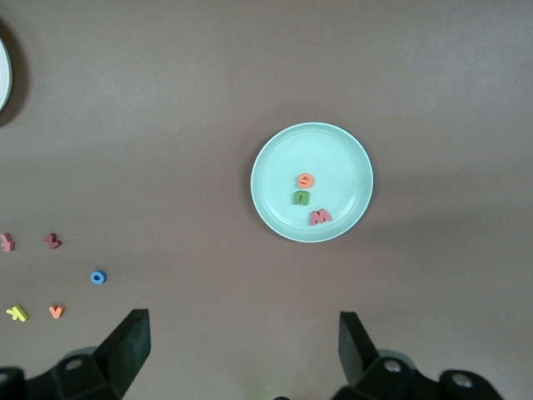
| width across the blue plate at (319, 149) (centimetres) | 19.7 |
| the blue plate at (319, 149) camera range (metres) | 0.528 |
